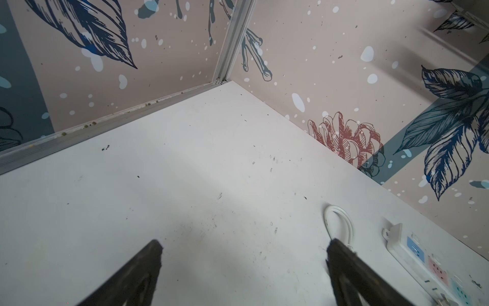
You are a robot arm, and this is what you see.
I need to line up with the white power strip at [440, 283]. How far sideways?
A. 344 mm to the left B. 344 mm to the right
Answer:
B.
Distance from the jaw tips to the white power strip along the approach axis?
A. 19 mm B. 58 mm C. 103 mm D. 33 mm
Answer:
C.
